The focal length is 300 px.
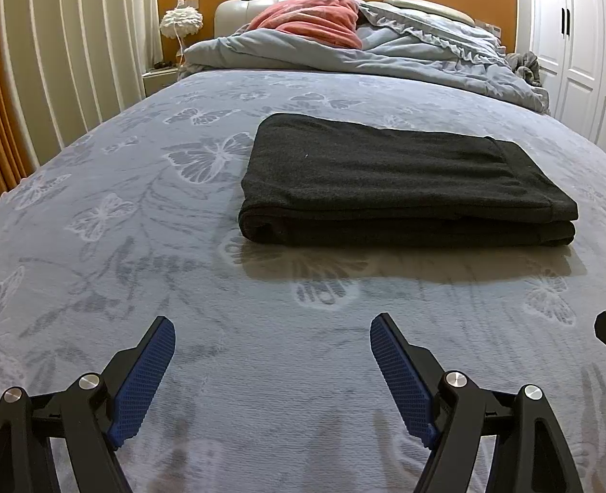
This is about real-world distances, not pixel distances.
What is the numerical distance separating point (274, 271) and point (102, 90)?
1631 mm

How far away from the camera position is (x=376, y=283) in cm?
17.0

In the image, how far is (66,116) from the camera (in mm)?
917

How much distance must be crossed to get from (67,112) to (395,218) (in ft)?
4.700

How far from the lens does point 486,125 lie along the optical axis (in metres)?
0.511

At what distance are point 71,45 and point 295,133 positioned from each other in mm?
1398

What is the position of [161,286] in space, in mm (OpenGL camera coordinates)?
(-83, -24, -161)

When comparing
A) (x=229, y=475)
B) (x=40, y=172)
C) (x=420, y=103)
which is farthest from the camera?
(x=420, y=103)

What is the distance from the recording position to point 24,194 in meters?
0.258

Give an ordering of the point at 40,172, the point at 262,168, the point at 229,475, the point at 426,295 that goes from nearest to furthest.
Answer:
1. the point at 229,475
2. the point at 426,295
3. the point at 262,168
4. the point at 40,172

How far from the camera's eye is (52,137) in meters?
0.854

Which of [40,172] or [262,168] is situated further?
[40,172]

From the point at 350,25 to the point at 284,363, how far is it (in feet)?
4.279

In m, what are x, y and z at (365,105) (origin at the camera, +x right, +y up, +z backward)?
(0.123, 0.264, -0.513)

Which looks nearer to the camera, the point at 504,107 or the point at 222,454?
the point at 222,454

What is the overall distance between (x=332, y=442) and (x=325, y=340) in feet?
0.168

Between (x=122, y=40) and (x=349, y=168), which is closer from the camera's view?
(x=349, y=168)

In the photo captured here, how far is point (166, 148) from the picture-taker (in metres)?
0.332

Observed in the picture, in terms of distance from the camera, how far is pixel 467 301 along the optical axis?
160 mm

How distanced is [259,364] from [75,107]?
4.797 feet

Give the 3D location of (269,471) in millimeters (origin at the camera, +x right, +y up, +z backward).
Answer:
(-11, -88, -93)

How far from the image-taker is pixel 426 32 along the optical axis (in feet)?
3.512

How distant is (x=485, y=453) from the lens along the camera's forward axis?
3.60 inches
